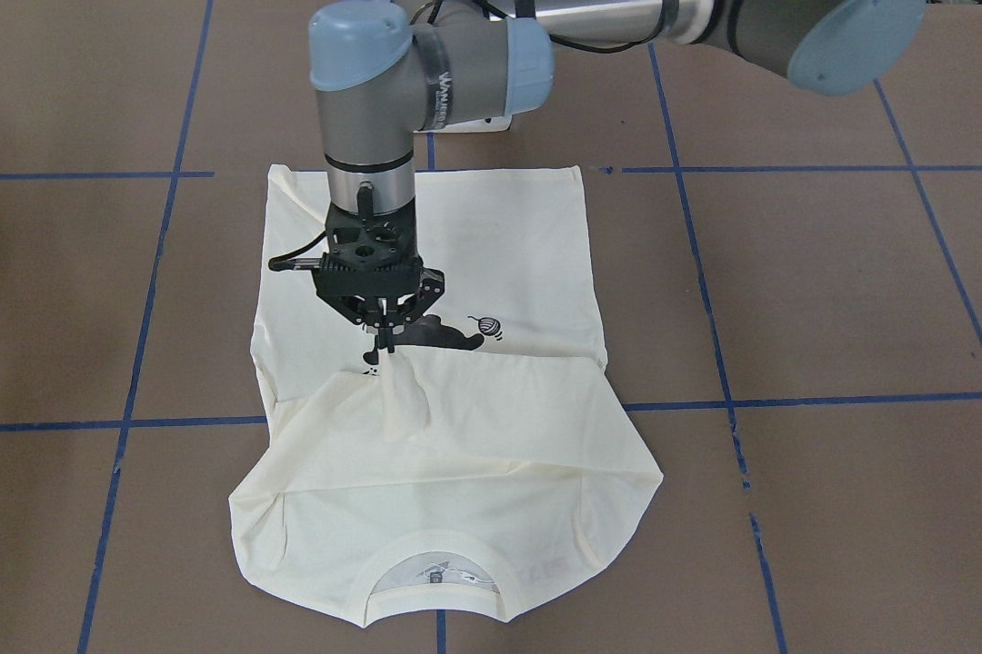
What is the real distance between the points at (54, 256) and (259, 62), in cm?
46.0
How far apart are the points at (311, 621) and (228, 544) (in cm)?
13.6
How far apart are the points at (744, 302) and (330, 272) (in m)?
0.663
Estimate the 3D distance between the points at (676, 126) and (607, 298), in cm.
36.3
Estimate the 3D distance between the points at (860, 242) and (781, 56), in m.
0.465
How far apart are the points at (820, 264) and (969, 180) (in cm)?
33.8
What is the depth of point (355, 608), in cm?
72.3
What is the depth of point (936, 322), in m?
0.923
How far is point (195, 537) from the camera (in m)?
0.756
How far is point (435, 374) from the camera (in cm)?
73.0
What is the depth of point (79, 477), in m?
0.783
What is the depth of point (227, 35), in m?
1.109
